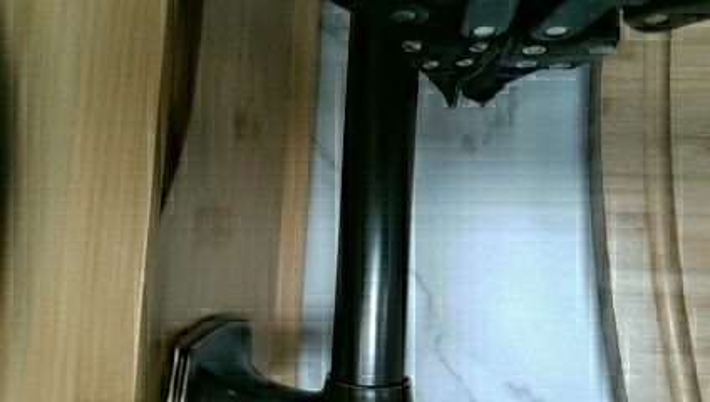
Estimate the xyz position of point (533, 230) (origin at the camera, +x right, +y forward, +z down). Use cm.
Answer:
(6.6, 20.2, 1.4)

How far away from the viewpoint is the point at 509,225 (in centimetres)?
20.3

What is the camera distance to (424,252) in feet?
0.686

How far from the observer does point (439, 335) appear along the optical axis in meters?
0.205

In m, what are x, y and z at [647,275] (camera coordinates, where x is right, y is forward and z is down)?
(0.103, 0.188, 0.029)

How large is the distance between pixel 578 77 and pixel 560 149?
29 millimetres

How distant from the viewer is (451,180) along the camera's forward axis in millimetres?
209

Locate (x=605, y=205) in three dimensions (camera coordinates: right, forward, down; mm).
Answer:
(90, 193, 4)

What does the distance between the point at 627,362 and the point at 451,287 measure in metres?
0.068

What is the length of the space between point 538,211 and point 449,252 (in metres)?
0.038

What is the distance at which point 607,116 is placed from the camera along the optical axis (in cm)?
19.2

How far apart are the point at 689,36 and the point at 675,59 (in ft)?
0.033

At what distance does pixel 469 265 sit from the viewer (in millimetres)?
205

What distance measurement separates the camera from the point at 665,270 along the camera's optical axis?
0.614ft

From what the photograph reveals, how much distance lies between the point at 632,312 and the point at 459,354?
65mm

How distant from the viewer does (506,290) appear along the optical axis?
202mm

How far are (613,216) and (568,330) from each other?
4.6 cm

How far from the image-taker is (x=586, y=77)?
202 millimetres
